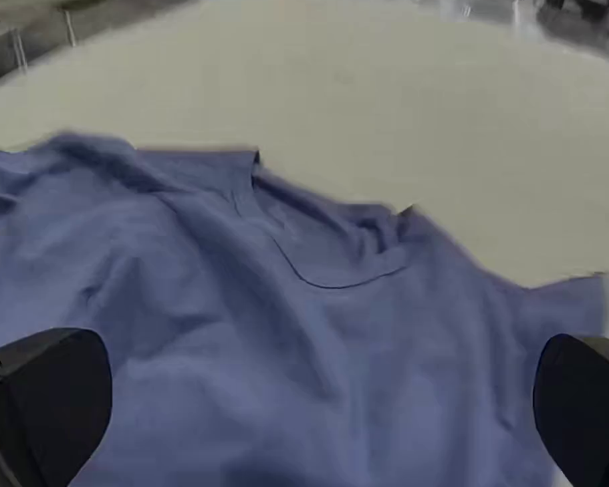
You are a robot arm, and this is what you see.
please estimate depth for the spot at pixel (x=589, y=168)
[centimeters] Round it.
35 centimeters
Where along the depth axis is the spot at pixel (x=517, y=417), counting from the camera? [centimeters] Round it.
20 centimeters
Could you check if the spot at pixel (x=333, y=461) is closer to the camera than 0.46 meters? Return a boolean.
true
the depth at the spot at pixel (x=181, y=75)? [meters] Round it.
0.42 meters
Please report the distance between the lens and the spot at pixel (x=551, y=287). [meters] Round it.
0.26 meters
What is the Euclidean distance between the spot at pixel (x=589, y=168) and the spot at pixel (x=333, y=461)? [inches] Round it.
16 inches
